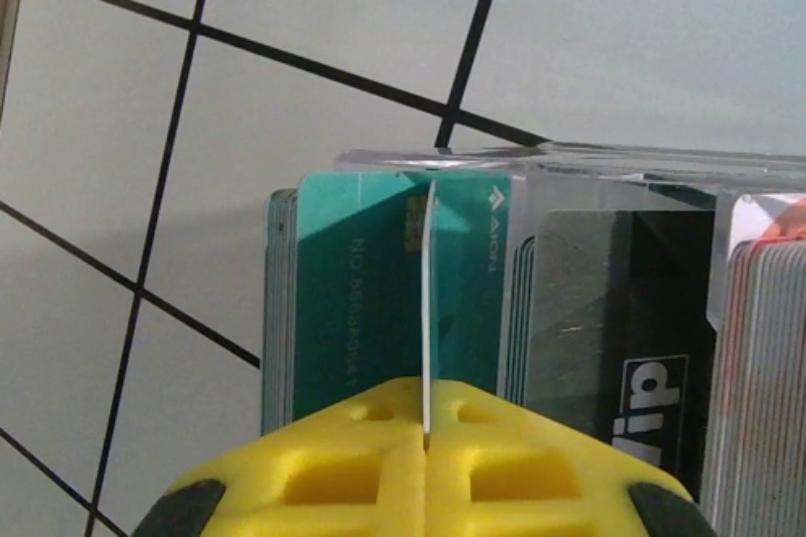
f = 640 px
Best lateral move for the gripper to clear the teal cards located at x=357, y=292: right.
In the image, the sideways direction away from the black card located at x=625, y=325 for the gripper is left.
